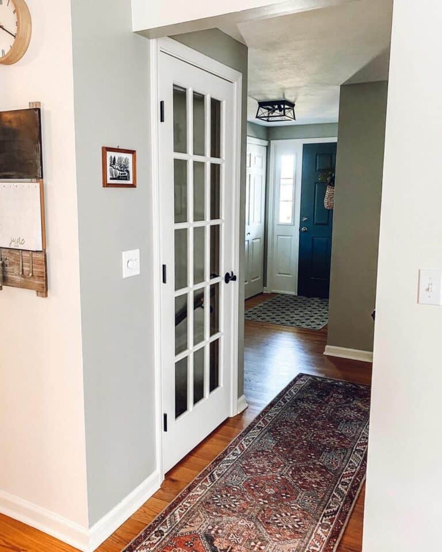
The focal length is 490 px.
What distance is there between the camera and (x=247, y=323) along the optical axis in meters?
5.48

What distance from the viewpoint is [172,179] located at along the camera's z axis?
92.8 inches

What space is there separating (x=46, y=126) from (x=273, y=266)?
18.3ft

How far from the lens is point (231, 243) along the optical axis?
299cm

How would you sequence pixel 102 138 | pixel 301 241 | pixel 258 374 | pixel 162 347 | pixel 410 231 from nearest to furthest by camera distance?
pixel 410 231, pixel 102 138, pixel 162 347, pixel 258 374, pixel 301 241

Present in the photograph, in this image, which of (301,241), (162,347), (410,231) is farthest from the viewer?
(301,241)

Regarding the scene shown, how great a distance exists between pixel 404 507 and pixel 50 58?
201 cm

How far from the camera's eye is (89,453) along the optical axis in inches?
77.3

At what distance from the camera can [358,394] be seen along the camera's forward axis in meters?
3.57

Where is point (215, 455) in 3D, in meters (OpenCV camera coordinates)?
(-0.03, 0.99, 2.71)

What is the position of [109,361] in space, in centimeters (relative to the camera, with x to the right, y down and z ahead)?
(-46, 36, 204)

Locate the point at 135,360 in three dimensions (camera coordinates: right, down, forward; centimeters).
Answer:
(-38, 38, 220)

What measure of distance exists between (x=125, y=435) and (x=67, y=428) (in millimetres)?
290

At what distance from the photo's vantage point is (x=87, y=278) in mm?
1880

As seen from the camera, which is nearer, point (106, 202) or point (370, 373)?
point (106, 202)

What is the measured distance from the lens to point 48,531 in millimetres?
2080

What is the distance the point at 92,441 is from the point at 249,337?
3083mm

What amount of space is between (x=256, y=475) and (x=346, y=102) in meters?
3.07

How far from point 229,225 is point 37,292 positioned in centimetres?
133

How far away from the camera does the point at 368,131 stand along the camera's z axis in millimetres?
4043

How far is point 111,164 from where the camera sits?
76.0 inches

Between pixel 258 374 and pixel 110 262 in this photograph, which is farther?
pixel 258 374

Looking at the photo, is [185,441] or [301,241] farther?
[301,241]
